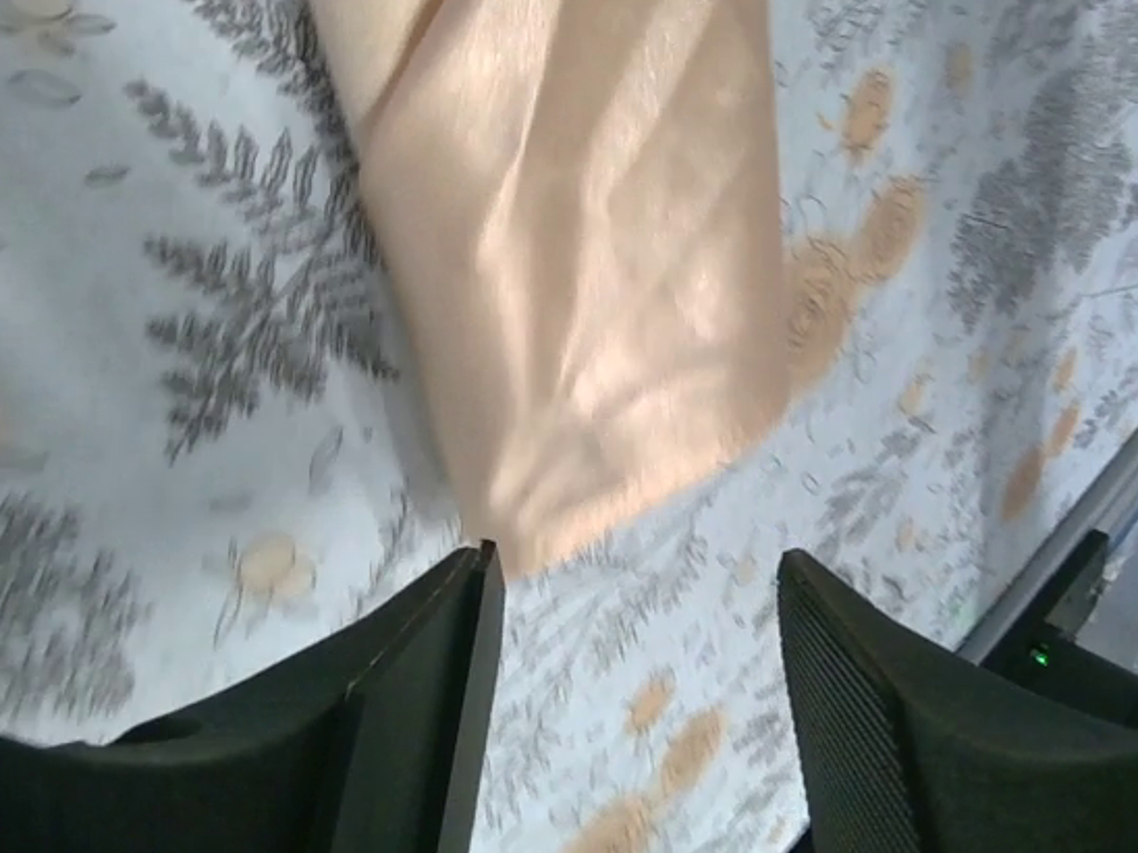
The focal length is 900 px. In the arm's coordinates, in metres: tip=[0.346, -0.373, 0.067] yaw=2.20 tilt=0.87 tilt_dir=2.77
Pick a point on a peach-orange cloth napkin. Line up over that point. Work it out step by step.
Peach-orange cloth napkin: pixel (553, 71)
Where the gripper would land: (499, 483)
Gap right in the image ≈ 0.013 m
Gap up in the image ≈ 0.074 m
Image right, in the arm's axes = (cos(yaw), sin(yaw)) = (cos(2.20), sin(2.20)) = (-0.589, 0.808)
Image up, in the arm's axes = (-sin(yaw), cos(yaw)) = (-0.808, -0.589)
Move = gap right × image right + gap up × image up = 0.013 × (-0.589, 0.808) + 0.074 × (-0.808, -0.589) = (-0.067, -0.033) m
Goal = tip + move = (0.346, -0.373) + (-0.067, -0.033) = (0.279, -0.406) m
Length of the move = √((-0.067)² + (-0.033)²) = 0.075 m
Already lined up (within 0.02 m)? 0.075 ≥ 0.02, so no
